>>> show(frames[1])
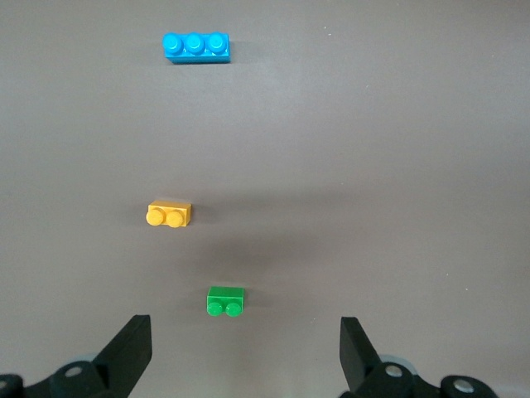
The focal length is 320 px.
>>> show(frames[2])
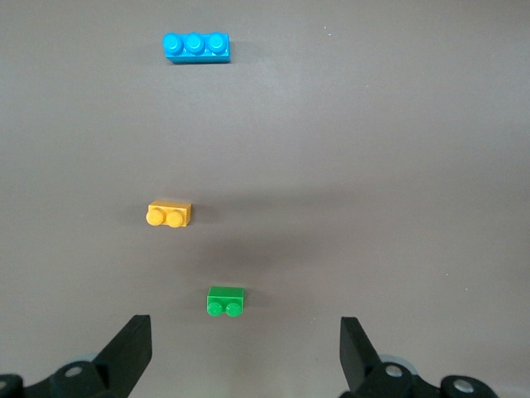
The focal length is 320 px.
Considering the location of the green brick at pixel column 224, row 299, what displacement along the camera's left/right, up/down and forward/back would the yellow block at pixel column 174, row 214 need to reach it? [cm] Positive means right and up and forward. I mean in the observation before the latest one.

7.4, -14.8, 4.5

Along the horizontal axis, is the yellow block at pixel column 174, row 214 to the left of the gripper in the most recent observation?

Yes.

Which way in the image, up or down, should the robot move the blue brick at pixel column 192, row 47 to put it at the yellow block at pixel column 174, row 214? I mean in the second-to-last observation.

down

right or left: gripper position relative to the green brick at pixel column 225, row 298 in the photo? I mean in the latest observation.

right

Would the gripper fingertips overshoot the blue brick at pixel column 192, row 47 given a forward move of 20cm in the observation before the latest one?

No.

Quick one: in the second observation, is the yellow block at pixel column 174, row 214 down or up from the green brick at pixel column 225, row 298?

up

